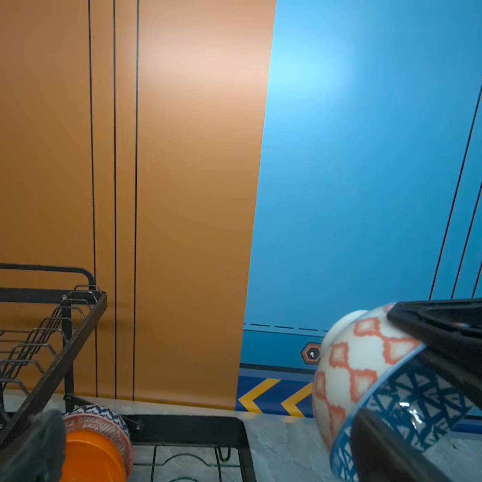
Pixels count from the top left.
Q: How far should the hand move laterally to line up with the glossy orange bowl seen at (93, 480)? No need to be exact. Tell me briefly.
A: Best guess: 13 cm left.
Q: From the end effector's own viewpoint, up or down to point at the glossy orange bowl seen at (93, 480)? Tell me briefly.
A: The answer is down.
Q: How far does the hand need to go straight ahead to be even with the glossy orange bowl seen at (93, 480)? No need to be exact. Tell me briefly.
A: Estimated 14 cm.
